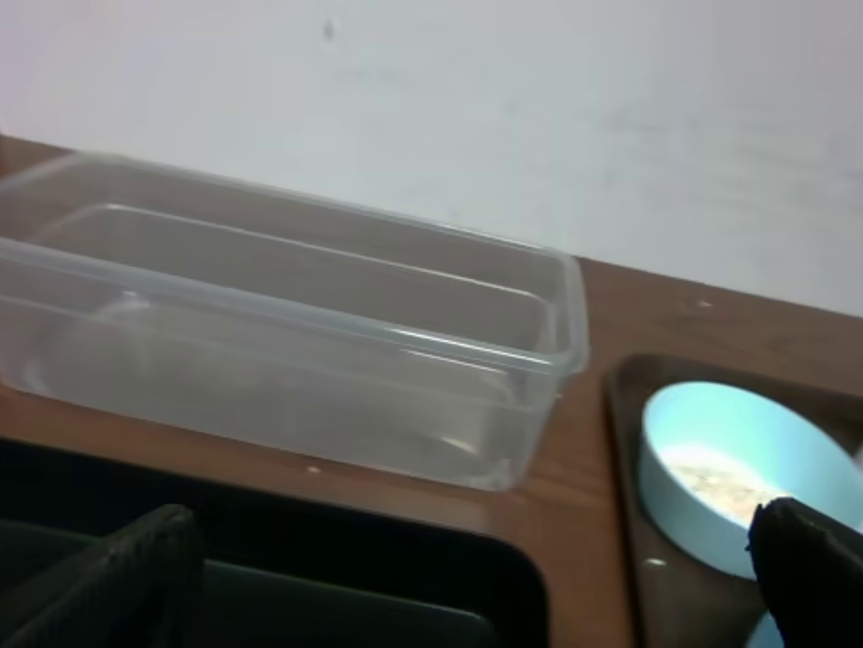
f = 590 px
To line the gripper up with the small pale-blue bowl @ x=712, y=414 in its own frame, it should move 14.9 centimeters right and 14.2 centimeters down.
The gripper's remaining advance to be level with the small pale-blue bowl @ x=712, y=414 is 23.6 centimeters.
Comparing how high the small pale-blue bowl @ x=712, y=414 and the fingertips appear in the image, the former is higher.
